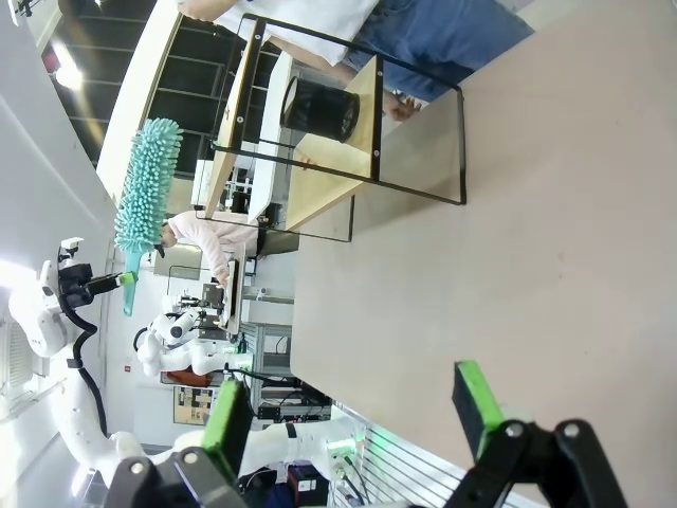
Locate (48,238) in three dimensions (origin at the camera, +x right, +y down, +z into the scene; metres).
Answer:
(-2.638, -0.207, 2.740)

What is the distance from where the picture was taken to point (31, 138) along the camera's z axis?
6.819 feet

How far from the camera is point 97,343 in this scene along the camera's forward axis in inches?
187.40

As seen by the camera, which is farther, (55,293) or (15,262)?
(15,262)

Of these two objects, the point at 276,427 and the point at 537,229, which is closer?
the point at 537,229

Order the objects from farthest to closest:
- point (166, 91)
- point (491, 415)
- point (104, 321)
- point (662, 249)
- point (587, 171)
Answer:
point (166, 91), point (104, 321), point (587, 171), point (662, 249), point (491, 415)

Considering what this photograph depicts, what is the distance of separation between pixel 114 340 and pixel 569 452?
6294 mm

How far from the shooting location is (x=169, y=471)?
89mm

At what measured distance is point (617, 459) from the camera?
26.1 centimetres

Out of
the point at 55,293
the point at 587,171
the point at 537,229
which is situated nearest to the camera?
the point at 587,171

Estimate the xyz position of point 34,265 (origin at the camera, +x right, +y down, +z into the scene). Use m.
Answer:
(-2.582, 0.030, 2.495)

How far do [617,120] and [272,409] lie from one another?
8.401 feet

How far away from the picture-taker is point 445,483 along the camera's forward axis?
0.665 metres

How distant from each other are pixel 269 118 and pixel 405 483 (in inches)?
84.70

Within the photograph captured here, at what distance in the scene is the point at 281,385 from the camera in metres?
2.671

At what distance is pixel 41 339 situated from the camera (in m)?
0.626

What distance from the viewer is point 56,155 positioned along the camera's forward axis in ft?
8.566

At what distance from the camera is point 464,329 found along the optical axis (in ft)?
1.667

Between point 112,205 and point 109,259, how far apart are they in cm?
83.5

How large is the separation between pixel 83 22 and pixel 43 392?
5.438 metres

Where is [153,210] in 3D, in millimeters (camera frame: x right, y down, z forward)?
(-366, -102, 690)

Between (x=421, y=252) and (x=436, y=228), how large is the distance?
0.053 m

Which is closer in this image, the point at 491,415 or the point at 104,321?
the point at 491,415
